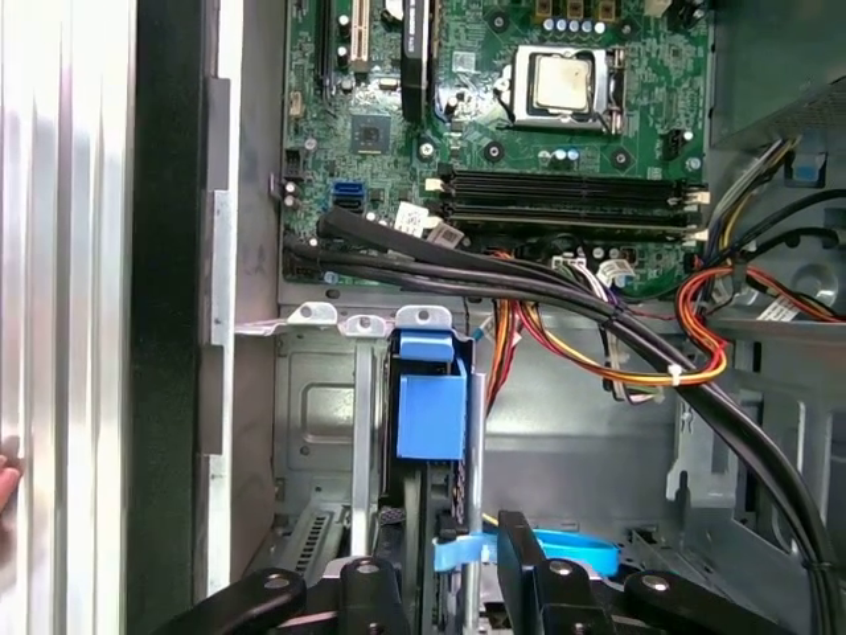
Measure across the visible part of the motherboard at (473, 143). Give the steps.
Physical span ~ 24.6 cm
Endpoints: (283, 140), (703, 148)
Span in pixels = sqrt((703 - 283)**2 + (148 - 140)**2) = 420 px
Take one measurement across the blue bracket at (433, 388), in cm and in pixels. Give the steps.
Physical span ~ 4.0 cm
Endpoints: (432, 459), (434, 331)
Span in pixels = sqrt((434 - 432)**2 + (459 - 331)**2) = 128 px
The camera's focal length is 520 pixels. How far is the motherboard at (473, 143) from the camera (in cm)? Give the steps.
Distance = focal length * physical span / span in pixels = 520 * 24.6 / 420 = 30.5 cm
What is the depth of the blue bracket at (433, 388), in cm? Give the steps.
Distance = focal length * physical span / span in pixels = 520 * 4.0 / 128 = 16.2 cm
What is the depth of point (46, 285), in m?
0.310
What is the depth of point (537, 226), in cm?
27.7
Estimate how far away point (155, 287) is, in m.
0.142
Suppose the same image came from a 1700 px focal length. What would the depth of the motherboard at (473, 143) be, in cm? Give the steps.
Distance = focal length * physical span / span in pixels = 1700 * 24.6 / 420 = 99.6 cm
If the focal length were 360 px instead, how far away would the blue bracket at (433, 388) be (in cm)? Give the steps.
Distance = focal length * physical span / span in pixels = 360 * 4.0 / 128 = 11.2 cm
